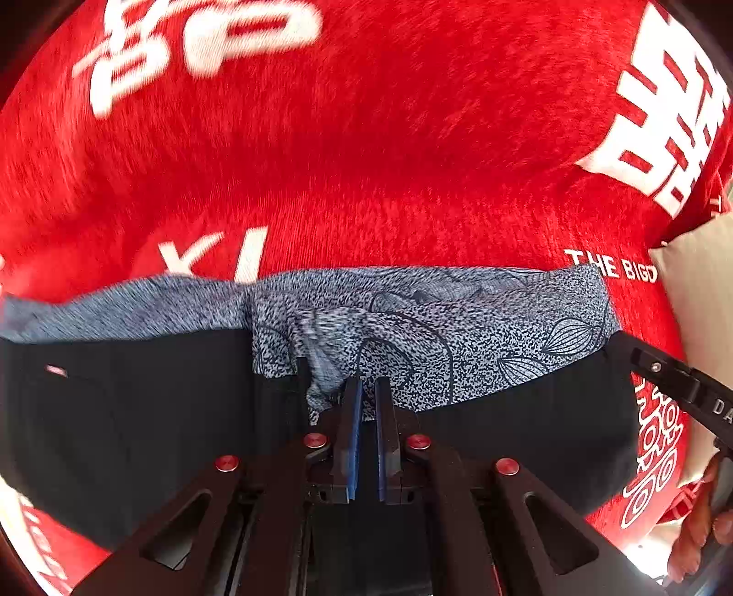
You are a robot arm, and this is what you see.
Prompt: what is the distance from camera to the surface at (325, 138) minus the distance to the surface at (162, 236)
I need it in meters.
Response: -0.039 metres

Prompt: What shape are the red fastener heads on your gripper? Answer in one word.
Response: Round

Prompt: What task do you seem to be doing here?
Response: Gripping or folding a garment

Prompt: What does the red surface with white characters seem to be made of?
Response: It seems to be made of a soft, fuzzy plush fabric.

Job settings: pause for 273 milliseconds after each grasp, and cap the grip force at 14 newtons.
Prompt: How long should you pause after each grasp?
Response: You should pause for 273 milliseconds after each grasp.

